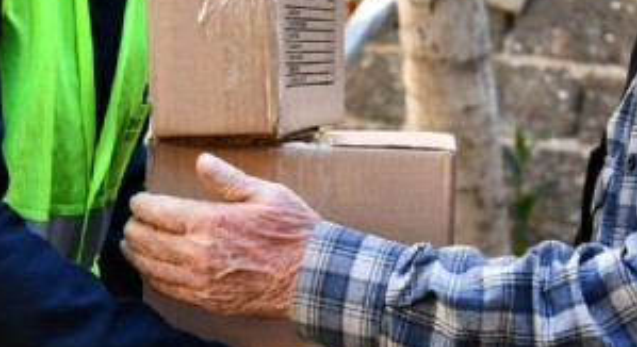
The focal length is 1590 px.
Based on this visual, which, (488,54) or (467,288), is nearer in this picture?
(467,288)

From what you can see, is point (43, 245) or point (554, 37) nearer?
point (43, 245)

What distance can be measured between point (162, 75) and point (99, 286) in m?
0.25

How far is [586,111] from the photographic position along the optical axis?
5.09 m

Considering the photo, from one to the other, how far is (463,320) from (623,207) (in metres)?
0.37

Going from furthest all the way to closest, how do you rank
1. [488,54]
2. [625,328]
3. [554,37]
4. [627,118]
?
[554,37]
[488,54]
[627,118]
[625,328]

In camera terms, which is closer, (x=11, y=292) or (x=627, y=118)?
(x=11, y=292)

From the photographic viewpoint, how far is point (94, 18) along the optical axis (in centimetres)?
201

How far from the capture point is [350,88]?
5289 millimetres

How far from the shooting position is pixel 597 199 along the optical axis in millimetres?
2126

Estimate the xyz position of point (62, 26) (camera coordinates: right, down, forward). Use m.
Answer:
(-0.30, -0.17, 1.88)

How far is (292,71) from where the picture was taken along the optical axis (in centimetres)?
187

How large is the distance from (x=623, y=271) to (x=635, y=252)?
0.09 ft

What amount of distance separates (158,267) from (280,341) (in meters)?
0.18

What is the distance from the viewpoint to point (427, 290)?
1.72 meters

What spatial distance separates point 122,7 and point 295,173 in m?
0.36

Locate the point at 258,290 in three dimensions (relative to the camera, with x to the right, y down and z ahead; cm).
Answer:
(-7, 13, 179)

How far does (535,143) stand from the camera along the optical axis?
5.15m

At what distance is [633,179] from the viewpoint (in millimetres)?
1960

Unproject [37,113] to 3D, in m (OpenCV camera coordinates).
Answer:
(-0.32, -0.07, 1.83)

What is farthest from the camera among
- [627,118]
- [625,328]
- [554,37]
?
[554,37]

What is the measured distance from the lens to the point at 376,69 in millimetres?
5241

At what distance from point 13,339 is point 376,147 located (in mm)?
474
